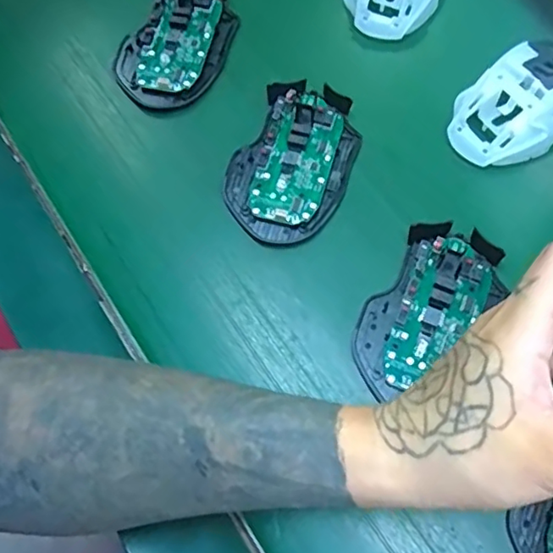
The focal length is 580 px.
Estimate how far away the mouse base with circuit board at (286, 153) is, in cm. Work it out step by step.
Endpoints: (332, 88), (255, 240)
Physical span ≈ 11.1 cm
Span in the image = √((332 - 255)² + (240 - 88)²) = 170 px
Depth = focal length × physical span / span in the image = 580 × 11.1 / 170 = 37.9 cm
